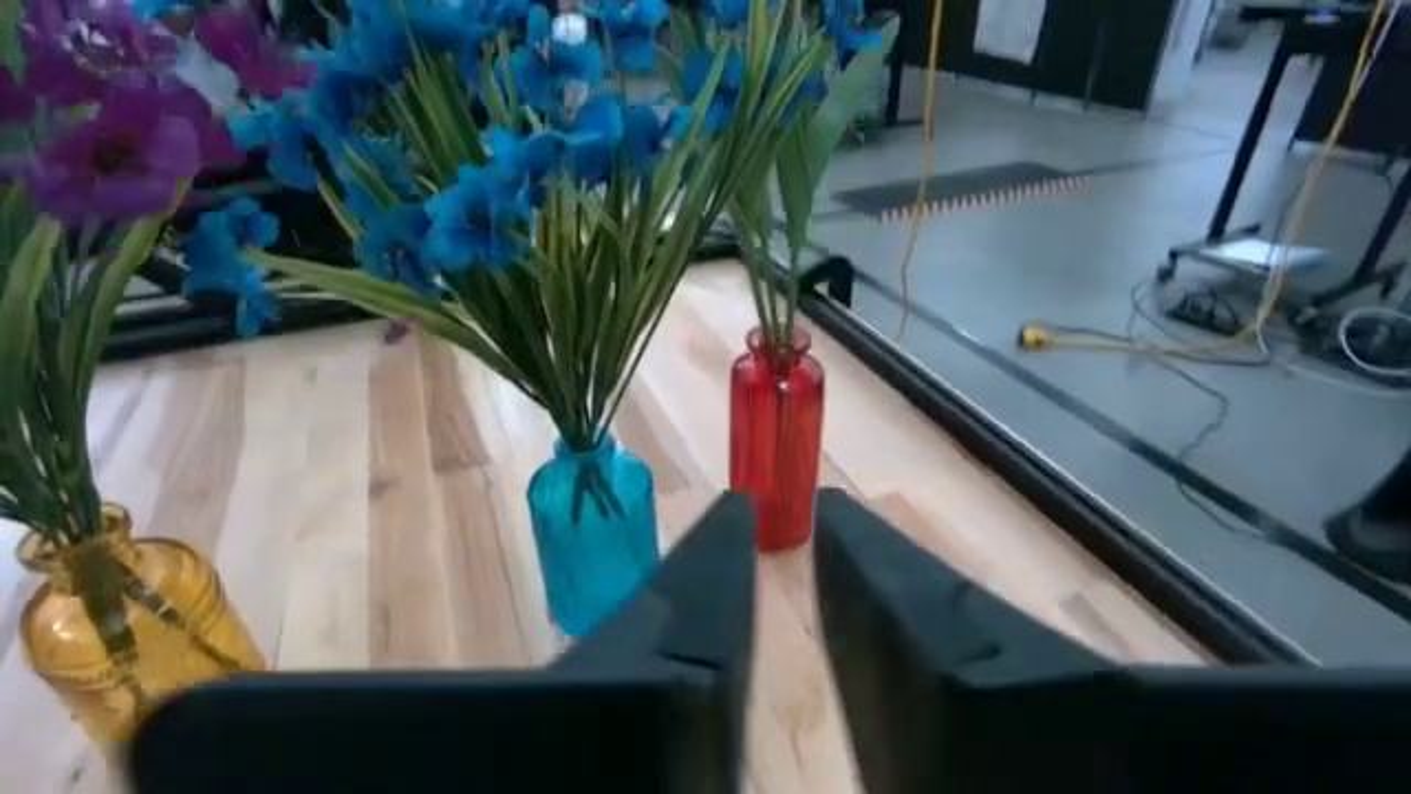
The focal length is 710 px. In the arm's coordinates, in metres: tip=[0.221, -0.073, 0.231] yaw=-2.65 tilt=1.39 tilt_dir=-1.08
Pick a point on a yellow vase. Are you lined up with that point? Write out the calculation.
Yellow vase: at (135, 631)
Going straight down, the gripper lands: below the image
Gap right in the image ~ -0.244 m
Gap up in the image ~ 0.109 m
Image right, in the arm's axes = (cos(yaw), sin(yaw)) = (cos(-2.65), sin(-2.65)) = (-0.882, -0.472)
Image up, in the arm's axes = (-sin(yaw), cos(yaw)) = (0.472, -0.882)
Move = gap right * image right + gap up * image up = -0.244 * (-0.882, -0.472) + 0.109 * (0.472, -0.882) = (0.267, 0.019) m
Target = tip + move = (0.221, -0.073) + (0.267, 0.019) = (0.488, -0.054) m
Distance to move = sqrt(0.267**2 + 0.019**2) = 0.268 m
Lined up (within 0.02 m)? 0.268 >= 0.02, so no
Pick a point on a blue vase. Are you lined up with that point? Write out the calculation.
Blue vase: at (589, 488)
Going straight down, the gripper lands: below the image
Gap right in the image ~ -0.073 m
Gap up in the image ~ 0.191 m
Image right, in the arm's axes = (cos(yaw), sin(yaw)) = (cos(-2.65), sin(-2.65)) = (-0.882, -0.472)
Image up, in the arm's axes = (-sin(yaw), cos(yaw)) = (0.472, -0.882)
Move = gap right * image right + gap up * image up = -0.073 * (-0.882, -0.472) + 0.191 * (0.472, -0.882) = (0.155, -0.134) m
Target = tip + move = (0.221, -0.073) + (0.155, -0.134) = (0.376, -0.207) m
Distance to move = sqrt(0.155**2 + (-0.134)**2) = 0.205 m
Lined up (within 0.02 m)? 0.205 >= 0.02, so no
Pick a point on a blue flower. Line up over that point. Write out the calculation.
Blue flower: at (477, 210)
Going straight down, the gripper lands: below the image
Gap right in the image ~ -0.088 m
Gap up in the image ~ 0.143 m
Image right, in the arm's axes = (cos(yaw), sin(yaw)) = (cos(-2.65), sin(-2.65)) = (-0.882, -0.472)
Image up, in the arm's axes = (-sin(yaw), cos(yaw)) = (0.472, -0.882)
Move = gap right * image right + gap up * image up = -0.088 * (-0.882, -0.472) + 0.143 * (0.472, -0.882) = (0.145, -0.085) m
Target = tip + move = (0.221, -0.073) + (0.145, -0.085) = (0.366, -0.158) m
Distance to move = sqrt(0.145**2 + (-0.085)**2) = 0.168 m
Already lined up (within 0.02 m)? 0.168 >= 0.02, so no
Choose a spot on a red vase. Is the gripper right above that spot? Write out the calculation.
Red vase: at (777, 376)
Going straight down, the gripper lands: below the image
Gap right in the image ~ 0.021 m
Gap up in the image ~ 0.252 m
Image right, in the arm's axes = (cos(yaw), sin(yaw)) = (cos(-2.65), sin(-2.65)) = (-0.882, -0.472)
Image up, in the arm's axes = (-sin(yaw), cos(yaw)) = (0.472, -0.882)
Move = gap right * image right + gap up * image up = 0.021 * (-0.882, -0.472) + 0.252 * (0.472, -0.882) = (0.100, -0.232) m
Target = tip + move = (0.221, -0.073) + (0.100, -0.232) = (0.321, -0.305) m
Distance to move = sqrt(0.100**2 + (-0.232)**2) = 0.253 m
Lined up (within 0.02 m)? 0.253 >= 0.02, so no
